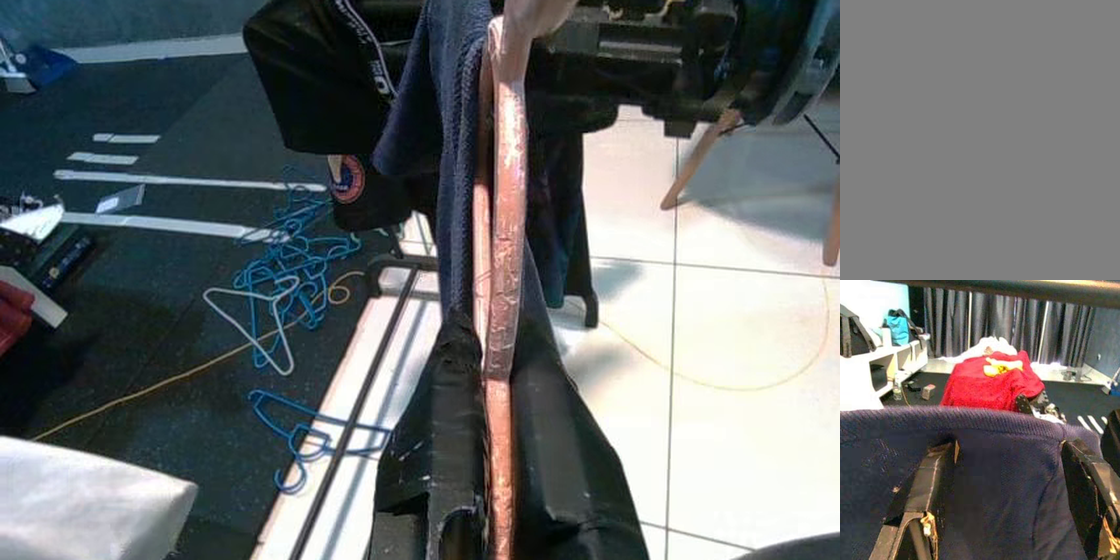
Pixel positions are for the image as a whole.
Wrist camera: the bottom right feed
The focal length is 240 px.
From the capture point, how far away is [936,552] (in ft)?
0.216

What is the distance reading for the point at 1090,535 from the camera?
73 millimetres

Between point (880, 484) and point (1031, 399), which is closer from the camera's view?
point (880, 484)

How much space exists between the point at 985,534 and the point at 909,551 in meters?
0.078

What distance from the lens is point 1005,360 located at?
1.419 meters

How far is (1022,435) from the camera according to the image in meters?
0.106

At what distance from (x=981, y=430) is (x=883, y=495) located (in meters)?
0.051

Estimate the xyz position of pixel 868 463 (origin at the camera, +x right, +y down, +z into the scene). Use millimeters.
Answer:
(-45, 18, 95)

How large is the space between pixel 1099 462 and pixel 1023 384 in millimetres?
1173

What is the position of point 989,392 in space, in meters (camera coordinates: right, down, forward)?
(0.049, -0.141, 1.234)

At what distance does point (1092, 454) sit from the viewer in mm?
85

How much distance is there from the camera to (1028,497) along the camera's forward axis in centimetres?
12.0

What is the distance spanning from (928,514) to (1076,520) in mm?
53

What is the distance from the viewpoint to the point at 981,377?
1283mm

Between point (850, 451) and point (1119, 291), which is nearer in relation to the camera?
point (850, 451)

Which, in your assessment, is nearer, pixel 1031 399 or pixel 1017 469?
pixel 1017 469

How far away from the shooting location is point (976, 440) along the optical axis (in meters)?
0.104
